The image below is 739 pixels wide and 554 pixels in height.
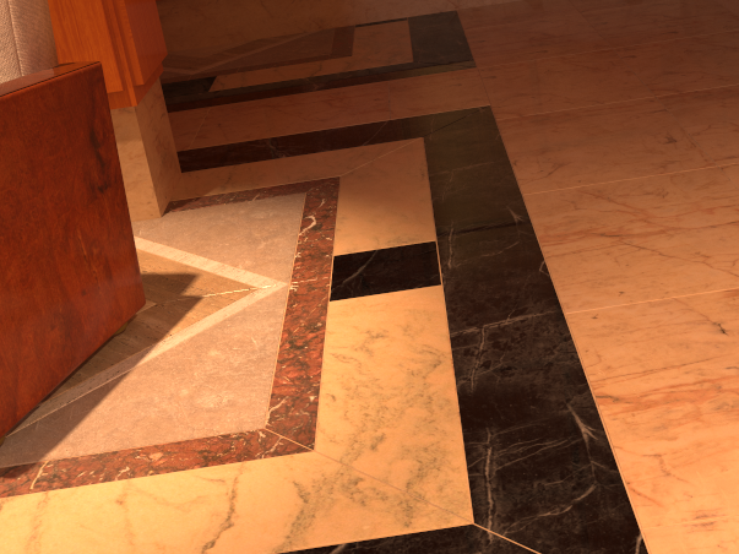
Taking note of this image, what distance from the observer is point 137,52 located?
2811 mm

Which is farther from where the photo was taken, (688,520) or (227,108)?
(227,108)

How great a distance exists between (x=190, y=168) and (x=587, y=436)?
1.93m

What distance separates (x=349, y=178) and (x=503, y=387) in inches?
49.1

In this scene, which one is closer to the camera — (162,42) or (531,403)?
(531,403)

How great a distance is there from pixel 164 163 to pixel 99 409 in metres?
1.16

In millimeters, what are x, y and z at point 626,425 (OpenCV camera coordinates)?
(413, 238, 1748)

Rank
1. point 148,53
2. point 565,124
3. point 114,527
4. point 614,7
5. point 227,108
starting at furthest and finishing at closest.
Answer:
1. point 614,7
2. point 227,108
3. point 565,124
4. point 148,53
5. point 114,527

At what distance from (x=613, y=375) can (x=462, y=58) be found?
7.89 ft

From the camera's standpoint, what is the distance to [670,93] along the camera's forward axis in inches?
129

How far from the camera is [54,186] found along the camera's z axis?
2.08m

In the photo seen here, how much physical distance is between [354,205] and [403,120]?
71 centimetres

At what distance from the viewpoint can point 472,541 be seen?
1567 mm

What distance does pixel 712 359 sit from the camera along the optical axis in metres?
1.88

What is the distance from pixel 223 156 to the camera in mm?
3408

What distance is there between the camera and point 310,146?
3360mm

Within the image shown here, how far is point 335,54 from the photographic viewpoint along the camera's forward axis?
4455 millimetres

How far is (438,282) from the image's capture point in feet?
7.67

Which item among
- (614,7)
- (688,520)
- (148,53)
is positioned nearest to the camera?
(688,520)

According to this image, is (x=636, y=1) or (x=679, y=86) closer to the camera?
(x=679, y=86)

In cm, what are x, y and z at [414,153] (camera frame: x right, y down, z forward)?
(13, -36, 314)

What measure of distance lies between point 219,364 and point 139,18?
114 centimetres

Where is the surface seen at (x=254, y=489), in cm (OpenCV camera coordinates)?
(-18, 33, 177)
